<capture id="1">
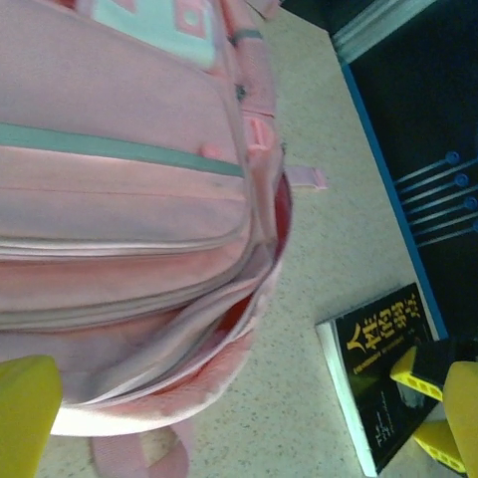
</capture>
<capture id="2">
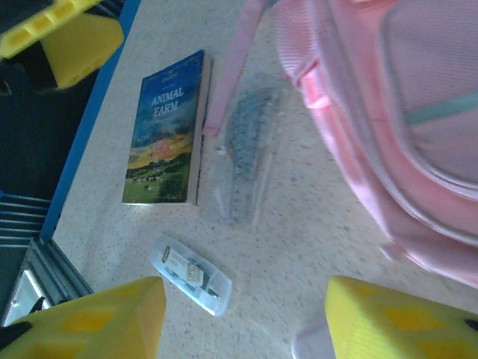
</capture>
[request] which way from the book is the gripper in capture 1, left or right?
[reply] left
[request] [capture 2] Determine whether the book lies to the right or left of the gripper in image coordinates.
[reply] left
